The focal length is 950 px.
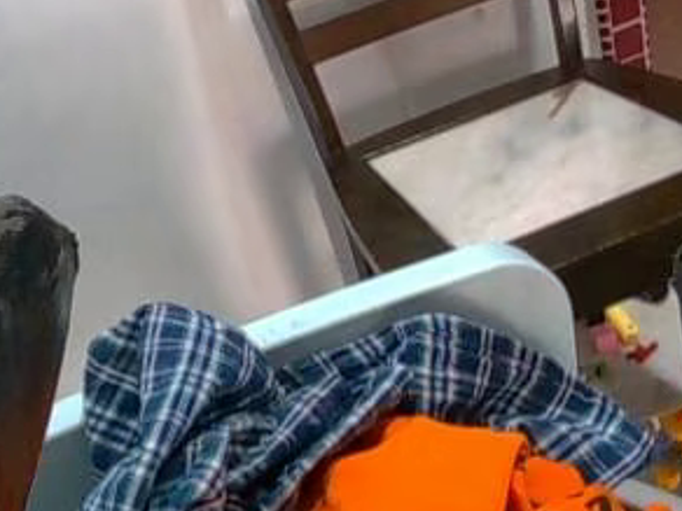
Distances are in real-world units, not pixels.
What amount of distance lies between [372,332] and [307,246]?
0.804 metres

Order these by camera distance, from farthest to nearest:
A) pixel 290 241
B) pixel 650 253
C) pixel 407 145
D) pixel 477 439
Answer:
1. pixel 290 241
2. pixel 407 145
3. pixel 650 253
4. pixel 477 439

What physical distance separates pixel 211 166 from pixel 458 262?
2.430 ft

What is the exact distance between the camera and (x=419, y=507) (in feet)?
0.946

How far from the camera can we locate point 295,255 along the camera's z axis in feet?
4.025

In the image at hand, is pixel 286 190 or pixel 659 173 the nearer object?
pixel 659 173

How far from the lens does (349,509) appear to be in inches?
12.21

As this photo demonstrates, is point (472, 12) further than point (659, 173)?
Yes

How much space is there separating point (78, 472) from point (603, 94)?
771 millimetres

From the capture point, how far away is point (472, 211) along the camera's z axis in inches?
34.94

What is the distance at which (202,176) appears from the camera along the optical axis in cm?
114.6

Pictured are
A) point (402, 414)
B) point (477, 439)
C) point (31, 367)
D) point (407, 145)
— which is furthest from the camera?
point (407, 145)

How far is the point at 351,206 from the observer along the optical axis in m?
0.953

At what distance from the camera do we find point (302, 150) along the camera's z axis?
1172 millimetres

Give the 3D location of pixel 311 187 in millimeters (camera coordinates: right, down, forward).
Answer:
(-38, -87, 1197)

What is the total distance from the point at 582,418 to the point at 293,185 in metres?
0.817

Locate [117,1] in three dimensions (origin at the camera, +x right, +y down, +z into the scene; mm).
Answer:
(-250, -286, 1032)

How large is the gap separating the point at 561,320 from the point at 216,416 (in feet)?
0.592

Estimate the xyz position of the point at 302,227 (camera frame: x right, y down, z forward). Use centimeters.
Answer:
(-5.1, -3.7, 121.4)

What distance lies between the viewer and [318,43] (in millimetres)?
1030

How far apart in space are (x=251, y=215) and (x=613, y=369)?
52.2cm

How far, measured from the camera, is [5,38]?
101.0cm

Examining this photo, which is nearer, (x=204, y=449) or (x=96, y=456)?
(x=204, y=449)
